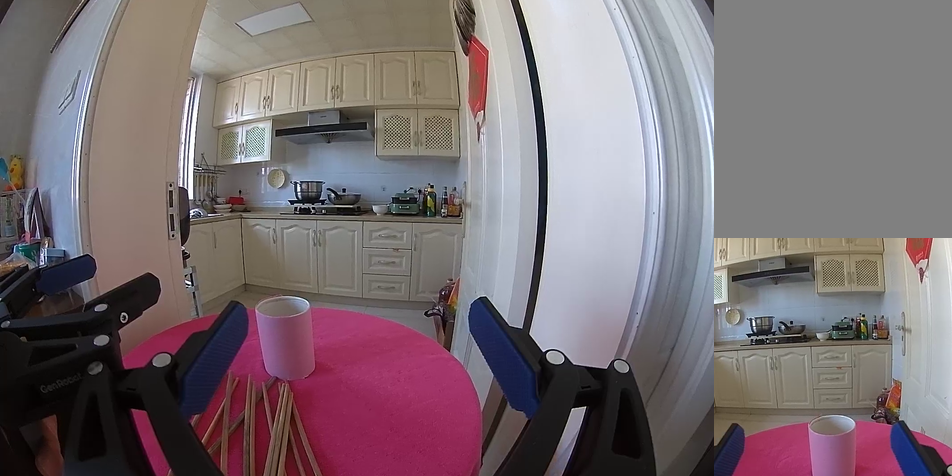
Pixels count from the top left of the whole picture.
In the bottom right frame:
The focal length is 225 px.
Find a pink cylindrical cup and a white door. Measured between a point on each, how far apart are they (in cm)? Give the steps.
Pink cylindrical cup: at (833, 451), depth ≈ 33.7 cm
White door: at (924, 340), depth ≈ 89.2 cm
Offset across the image ≈ 50.7 cm
Depth offset = 89.2 - 33.7 = 55.5 cm
Straight-line distance = √(offset across the image² + depth offset²) = √(50.7² + 55.5²) = 75.2 cm
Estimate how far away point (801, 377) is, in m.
2.322
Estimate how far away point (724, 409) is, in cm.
250.4
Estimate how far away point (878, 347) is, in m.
2.175
